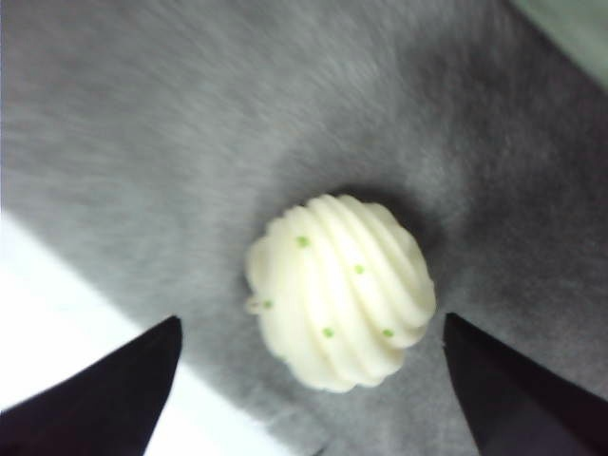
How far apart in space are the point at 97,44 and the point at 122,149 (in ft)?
0.106

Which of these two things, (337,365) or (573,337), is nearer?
(337,365)

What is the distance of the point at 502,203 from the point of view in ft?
0.436

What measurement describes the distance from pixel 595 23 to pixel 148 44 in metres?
0.130

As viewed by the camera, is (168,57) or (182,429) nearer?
(168,57)

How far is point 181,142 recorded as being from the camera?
0.136m

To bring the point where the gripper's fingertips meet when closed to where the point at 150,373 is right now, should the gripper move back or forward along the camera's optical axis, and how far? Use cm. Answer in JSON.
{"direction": "back", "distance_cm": 2.1}

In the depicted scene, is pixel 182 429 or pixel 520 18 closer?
pixel 520 18

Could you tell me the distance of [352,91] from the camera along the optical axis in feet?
0.425

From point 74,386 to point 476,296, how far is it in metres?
0.114

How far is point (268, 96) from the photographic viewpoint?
132 mm

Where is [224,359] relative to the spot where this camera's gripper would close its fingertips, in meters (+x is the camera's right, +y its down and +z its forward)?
(-0.031, 0.017, 0.027)

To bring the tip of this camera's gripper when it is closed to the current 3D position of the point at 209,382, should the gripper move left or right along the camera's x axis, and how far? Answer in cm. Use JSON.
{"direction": "left", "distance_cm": 3.7}

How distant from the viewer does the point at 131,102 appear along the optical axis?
13.5cm

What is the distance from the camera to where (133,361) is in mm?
95

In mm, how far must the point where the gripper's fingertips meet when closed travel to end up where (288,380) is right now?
37

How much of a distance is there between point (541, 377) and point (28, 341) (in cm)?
16.3

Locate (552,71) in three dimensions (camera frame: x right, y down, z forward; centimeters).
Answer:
(6.9, -4.5, 12.4)

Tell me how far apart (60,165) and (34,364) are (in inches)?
2.91

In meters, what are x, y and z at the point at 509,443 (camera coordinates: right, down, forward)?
(0.041, 0.045, 0.089)

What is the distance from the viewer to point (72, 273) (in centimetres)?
14.8

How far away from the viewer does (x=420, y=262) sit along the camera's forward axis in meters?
0.123

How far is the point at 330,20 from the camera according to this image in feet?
0.415

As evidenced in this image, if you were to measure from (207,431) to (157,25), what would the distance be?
0.138 metres

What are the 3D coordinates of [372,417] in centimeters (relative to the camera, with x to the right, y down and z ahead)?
(2.1, 6.7, 15.1)
